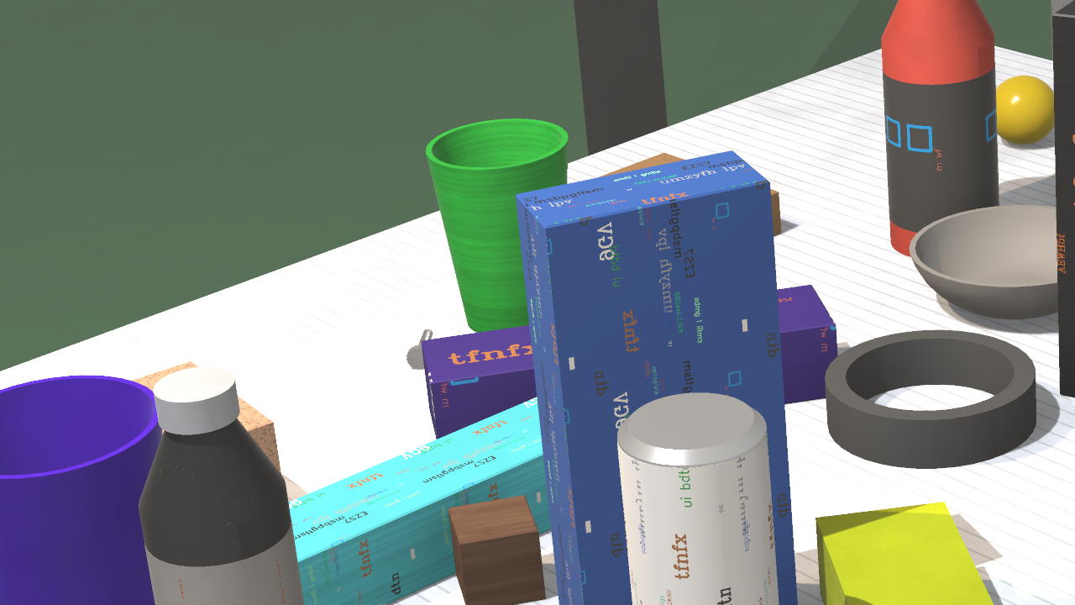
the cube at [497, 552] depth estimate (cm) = 108.4
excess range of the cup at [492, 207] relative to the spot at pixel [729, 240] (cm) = 31.8
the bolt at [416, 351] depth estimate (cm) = 131.4
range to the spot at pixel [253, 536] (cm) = 96.5
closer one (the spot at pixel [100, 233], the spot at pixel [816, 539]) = spot at pixel [816, 539]
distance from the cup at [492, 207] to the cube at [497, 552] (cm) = 26.7
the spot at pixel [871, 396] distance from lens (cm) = 124.0
